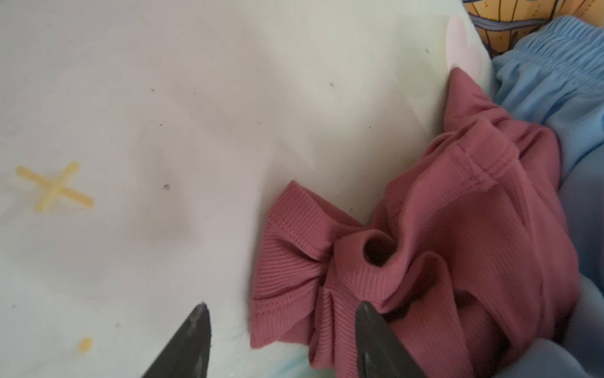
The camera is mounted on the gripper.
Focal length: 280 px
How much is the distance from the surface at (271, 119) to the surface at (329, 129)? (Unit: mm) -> 35 mm
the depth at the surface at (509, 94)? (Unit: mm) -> 211 mm
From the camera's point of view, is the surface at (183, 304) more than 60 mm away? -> yes
